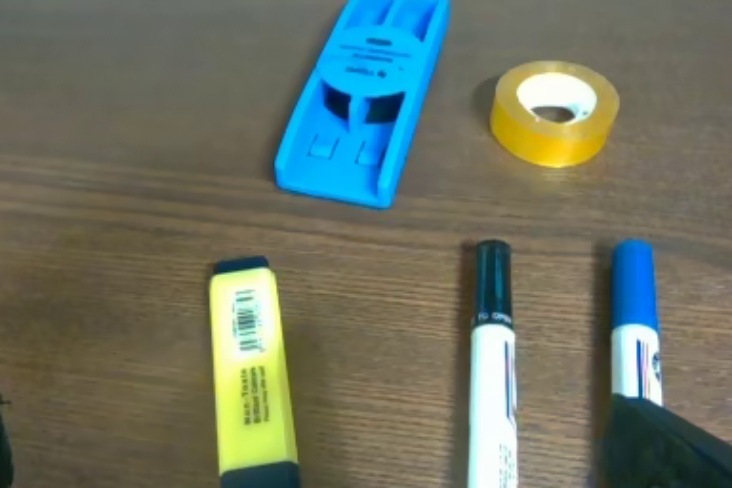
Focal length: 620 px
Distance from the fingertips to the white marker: 13 centimeters.
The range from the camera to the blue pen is 21 centimeters.
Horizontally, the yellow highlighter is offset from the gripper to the left.
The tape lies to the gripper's right.
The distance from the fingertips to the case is 21 centimeters.
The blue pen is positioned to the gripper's right.
